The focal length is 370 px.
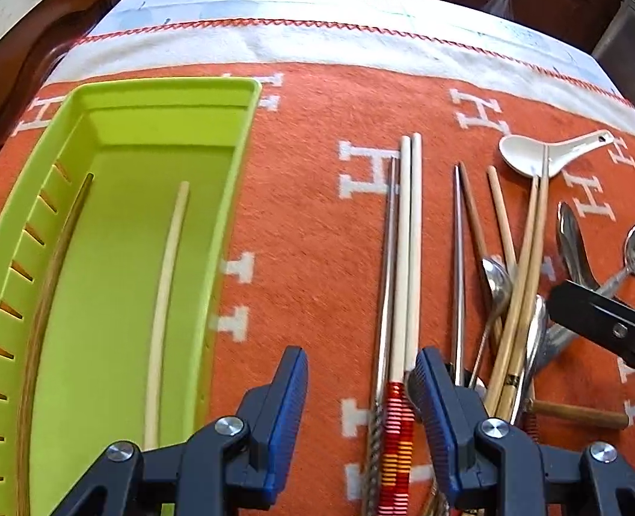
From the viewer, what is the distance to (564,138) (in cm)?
25.6

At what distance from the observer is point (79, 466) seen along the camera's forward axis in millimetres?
122

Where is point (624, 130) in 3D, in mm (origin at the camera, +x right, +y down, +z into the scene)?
(339, -149, 290)

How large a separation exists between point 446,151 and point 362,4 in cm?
23.3

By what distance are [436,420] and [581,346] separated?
151 mm

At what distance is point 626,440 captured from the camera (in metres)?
0.141

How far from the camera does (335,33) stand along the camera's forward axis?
0.284 meters

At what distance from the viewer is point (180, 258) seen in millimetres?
174

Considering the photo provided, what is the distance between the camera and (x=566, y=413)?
0.142m

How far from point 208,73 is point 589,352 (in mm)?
317

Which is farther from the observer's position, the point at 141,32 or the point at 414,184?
the point at 141,32

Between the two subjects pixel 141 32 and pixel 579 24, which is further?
pixel 579 24

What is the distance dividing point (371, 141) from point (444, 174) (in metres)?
0.050

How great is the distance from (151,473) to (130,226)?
0.142m

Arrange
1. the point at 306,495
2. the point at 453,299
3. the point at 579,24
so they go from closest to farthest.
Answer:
the point at 306,495
the point at 453,299
the point at 579,24

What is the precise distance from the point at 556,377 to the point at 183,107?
251 mm

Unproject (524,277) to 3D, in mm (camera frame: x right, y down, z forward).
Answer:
(107, 10, 170)

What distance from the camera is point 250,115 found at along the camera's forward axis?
159 millimetres

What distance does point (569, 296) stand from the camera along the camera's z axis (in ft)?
0.421

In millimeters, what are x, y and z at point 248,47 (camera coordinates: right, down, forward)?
(-60, -170, 263)

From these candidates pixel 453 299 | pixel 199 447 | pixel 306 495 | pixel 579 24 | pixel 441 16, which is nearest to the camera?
pixel 199 447

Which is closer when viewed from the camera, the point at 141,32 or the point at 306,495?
the point at 306,495

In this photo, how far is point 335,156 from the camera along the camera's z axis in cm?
21.3
